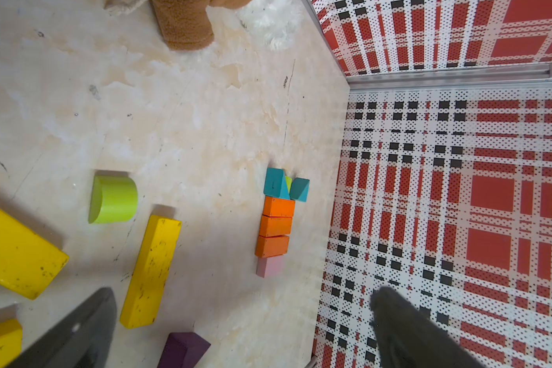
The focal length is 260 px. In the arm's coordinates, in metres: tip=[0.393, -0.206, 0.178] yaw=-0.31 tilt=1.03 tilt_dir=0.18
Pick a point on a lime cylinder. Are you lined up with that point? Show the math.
Lime cylinder: at (115, 190)
Spot straight below the gripper: (56, 222)
Error right in the picture: about 0.034 m
Error up in the picture: about 0.017 m
Picture right, in the arm's axes = (cos(yaw), sin(yaw)) = (cos(-0.31), sin(-0.31)) = (0.952, -0.305)
Picture up, in the arm's axes = (-sin(yaw), cos(yaw)) = (0.305, 0.952)
Move = error right * picture right + error up * picture up = 0.034 * (0.952, -0.305) + 0.017 * (0.305, 0.952) = (0.038, 0.006) m
Target = tip + move = (0.393, -0.206) + (0.038, 0.006) = (0.431, -0.200) m
Length of the move = sqrt(0.038^2 + 0.006^2) = 0.038 m
Lined up (within 0.02 m)? 0.038 >= 0.02, so no
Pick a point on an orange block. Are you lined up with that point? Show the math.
Orange block: at (272, 245)
Spot straight below the gripper: (56, 222)
Error right in the picture: about 0.290 m
Error up in the picture: about -0.108 m
Picture right, in the arm's axes = (cos(yaw), sin(yaw)) = (cos(-0.31), sin(-0.31)) = (0.952, -0.305)
Picture up, in the arm's axes = (-sin(yaw), cos(yaw)) = (0.305, 0.952)
Move = error right * picture right + error up * picture up = 0.290 * (0.952, -0.305) + (-0.108) * (0.305, 0.952) = (0.243, -0.191) m
Target = tip + move = (0.393, -0.206) + (0.243, -0.191) = (0.636, -0.397) m
Length of the move = sqrt(0.243^2 + (-0.191)^2) = 0.309 m
Lined up (within 0.02 m)? 0.309 >= 0.02, so no
